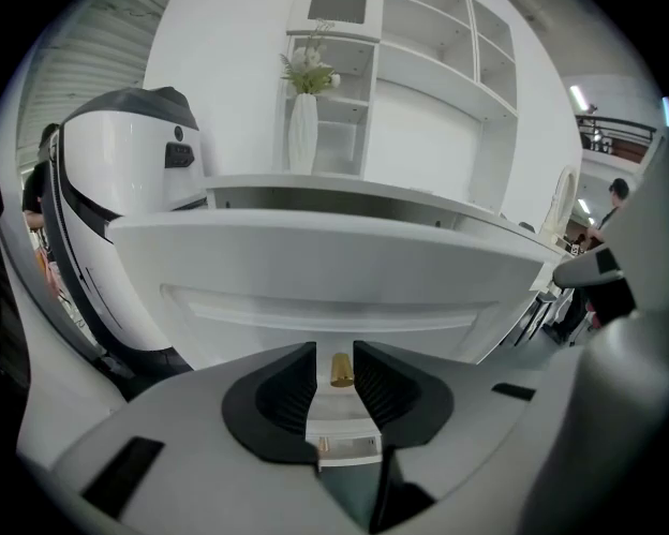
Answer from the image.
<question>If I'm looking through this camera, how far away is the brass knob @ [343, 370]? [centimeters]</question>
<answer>10.0 centimeters.</answer>
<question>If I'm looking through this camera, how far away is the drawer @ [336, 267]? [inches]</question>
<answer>3.4 inches.</answer>
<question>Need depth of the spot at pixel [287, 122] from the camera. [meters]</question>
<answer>0.377 meters.</answer>
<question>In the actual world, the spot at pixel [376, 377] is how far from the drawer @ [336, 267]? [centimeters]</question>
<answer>6.4 centimeters.</answer>
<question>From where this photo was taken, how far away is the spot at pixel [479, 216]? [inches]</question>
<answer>7.6 inches.</answer>
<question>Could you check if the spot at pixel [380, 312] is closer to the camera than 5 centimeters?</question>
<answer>No.</answer>
